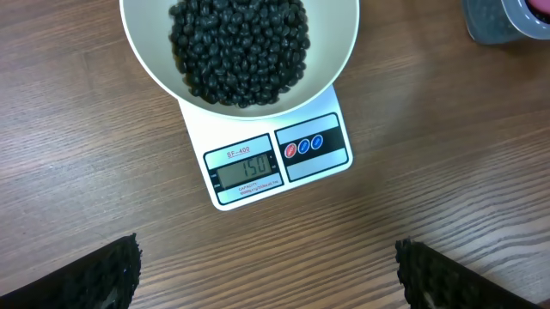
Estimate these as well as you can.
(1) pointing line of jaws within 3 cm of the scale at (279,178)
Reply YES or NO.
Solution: NO
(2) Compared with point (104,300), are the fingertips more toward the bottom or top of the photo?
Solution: top
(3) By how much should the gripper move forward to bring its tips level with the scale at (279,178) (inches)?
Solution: 6.9
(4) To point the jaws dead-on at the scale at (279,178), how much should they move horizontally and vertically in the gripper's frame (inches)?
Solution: right by 0.2, down by 3.0
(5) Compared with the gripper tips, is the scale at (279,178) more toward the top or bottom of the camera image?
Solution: top
